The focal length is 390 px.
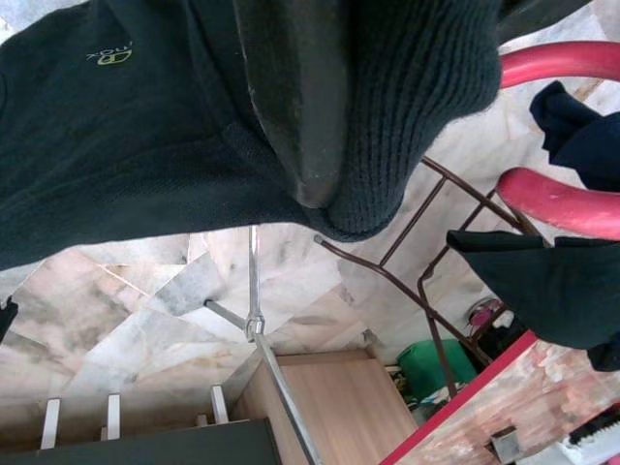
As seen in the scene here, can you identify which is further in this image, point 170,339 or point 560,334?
point 170,339

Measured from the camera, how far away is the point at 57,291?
3.452 feet

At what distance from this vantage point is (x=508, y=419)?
2.856 ft

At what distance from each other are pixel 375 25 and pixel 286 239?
115.5cm

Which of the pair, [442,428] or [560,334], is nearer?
[560,334]

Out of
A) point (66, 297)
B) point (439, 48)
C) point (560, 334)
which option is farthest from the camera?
point (66, 297)

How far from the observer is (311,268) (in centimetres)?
135.5

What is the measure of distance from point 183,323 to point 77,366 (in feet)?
1.215

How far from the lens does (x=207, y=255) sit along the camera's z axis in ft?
3.774

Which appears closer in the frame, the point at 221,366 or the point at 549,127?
the point at 549,127

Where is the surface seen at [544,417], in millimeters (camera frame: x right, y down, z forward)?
(580, 441, 958)

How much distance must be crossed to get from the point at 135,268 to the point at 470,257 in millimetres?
886

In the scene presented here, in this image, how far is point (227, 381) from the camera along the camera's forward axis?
5.364ft

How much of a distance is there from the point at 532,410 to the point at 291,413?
548 millimetres

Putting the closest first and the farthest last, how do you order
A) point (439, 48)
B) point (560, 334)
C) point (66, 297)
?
point (439, 48) → point (560, 334) → point (66, 297)

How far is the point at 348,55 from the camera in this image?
3.16 inches

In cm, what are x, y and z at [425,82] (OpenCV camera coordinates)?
(2.3, -3.1, 7.7)

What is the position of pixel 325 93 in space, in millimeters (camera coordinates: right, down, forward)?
(3, -31, 83)

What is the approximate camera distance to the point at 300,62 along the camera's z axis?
7.6 cm

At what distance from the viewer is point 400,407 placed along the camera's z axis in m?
1.620

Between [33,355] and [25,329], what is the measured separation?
0.121 m

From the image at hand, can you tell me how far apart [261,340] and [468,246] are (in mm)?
538

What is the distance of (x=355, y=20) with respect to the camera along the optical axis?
0.254 feet
